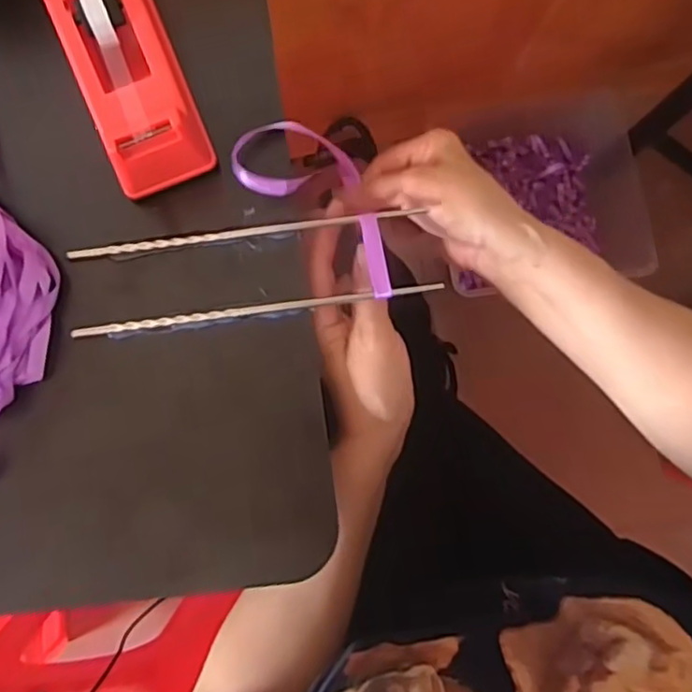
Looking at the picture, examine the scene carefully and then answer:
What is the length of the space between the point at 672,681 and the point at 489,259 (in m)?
0.222

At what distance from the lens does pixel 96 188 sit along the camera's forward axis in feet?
1.347

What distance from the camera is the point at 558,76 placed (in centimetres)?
97.9

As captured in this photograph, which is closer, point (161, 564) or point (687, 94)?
point (161, 564)

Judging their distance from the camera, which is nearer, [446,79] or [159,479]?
[159,479]

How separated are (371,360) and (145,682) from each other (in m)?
0.487

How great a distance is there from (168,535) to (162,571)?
0.061 feet

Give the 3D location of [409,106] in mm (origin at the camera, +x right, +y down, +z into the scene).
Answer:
(95, -374, 998)

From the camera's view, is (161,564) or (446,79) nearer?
(161,564)

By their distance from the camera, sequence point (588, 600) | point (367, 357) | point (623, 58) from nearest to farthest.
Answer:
point (588, 600) → point (367, 357) → point (623, 58)

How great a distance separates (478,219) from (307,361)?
0.436 feet

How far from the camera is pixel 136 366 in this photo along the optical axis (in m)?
0.387

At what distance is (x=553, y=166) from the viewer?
1.147 meters

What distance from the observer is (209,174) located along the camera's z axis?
40.8 centimetres

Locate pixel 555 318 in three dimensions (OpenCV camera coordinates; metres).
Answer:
(0.127, -0.020, 0.427)

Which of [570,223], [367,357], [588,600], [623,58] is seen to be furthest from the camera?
[570,223]

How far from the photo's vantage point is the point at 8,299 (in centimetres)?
36.0

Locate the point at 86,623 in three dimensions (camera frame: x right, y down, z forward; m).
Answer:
(-0.450, 0.467, 1.153)

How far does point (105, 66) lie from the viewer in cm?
34.3

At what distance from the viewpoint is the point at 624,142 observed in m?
1.067

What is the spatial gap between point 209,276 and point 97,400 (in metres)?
0.100

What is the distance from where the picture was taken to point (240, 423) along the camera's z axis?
384mm

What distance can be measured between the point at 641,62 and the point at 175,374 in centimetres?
85.4
